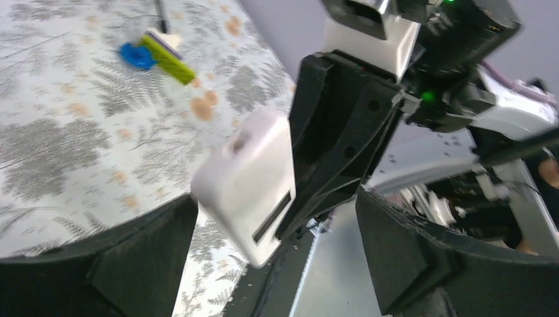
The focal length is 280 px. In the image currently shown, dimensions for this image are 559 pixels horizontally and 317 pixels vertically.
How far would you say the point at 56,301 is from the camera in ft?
0.188

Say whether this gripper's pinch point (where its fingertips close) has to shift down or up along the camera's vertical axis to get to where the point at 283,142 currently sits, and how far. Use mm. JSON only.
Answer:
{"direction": "up", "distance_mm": 27}

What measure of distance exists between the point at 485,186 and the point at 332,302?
1070mm

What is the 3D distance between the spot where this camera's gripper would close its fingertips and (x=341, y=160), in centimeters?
5.9

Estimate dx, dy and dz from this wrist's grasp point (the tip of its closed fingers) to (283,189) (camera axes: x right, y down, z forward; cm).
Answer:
(0.4, -0.2, 1.5)

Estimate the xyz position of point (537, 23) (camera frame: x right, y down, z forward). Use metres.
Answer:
(0.536, -0.288, 0.587)

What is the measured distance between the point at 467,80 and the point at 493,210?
139.5 centimetres

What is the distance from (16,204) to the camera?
27.2 cm

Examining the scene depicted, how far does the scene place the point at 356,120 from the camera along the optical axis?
176 millimetres

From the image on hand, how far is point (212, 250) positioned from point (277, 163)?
0.321m

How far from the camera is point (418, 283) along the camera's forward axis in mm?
85

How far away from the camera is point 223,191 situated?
119 mm

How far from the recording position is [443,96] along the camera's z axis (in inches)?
10.03

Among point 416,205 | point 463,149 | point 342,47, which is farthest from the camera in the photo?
point 416,205

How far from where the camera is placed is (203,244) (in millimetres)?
410

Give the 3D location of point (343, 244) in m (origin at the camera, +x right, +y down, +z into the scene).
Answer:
(0.152, 0.202, 0.690)

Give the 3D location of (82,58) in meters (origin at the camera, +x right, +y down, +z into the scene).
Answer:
(-0.264, -0.137, 0.373)

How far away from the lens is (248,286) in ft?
1.450

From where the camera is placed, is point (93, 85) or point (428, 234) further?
point (93, 85)

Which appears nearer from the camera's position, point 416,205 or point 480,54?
point 480,54

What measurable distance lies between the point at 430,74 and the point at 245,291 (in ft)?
1.256

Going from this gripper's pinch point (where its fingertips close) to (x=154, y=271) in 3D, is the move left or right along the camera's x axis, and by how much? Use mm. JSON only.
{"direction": "left", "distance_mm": 42}

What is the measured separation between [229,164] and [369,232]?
2.77 inches

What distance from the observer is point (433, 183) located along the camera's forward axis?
1.447 m

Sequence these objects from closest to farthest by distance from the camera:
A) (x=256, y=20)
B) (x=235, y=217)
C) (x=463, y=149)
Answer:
(x=235, y=217) → (x=463, y=149) → (x=256, y=20)

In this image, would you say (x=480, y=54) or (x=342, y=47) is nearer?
(x=342, y=47)

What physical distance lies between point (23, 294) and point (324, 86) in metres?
0.168
